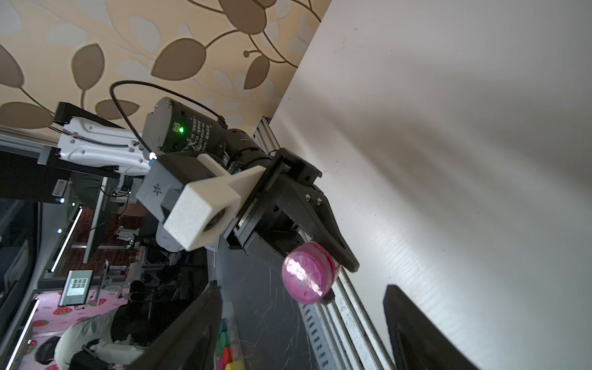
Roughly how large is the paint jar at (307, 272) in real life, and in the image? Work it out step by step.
Real span ~ 3.6 cm
Edges: (290, 294), (326, 251)
Span in the image = sqrt((326 - 290)**2 + (294 - 251)**2) = 56 px
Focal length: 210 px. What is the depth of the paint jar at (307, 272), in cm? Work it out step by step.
Distance from the camera = focal length * real span / span in the image = 210 * 3.6 / 56 = 13.5 cm
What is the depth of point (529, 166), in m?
0.20
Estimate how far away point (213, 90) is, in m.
0.62
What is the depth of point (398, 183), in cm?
29.5
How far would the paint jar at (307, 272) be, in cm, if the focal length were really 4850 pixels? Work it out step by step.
Distance from the camera = focal length * real span / span in the image = 4850 * 3.6 / 56 = 311.8 cm
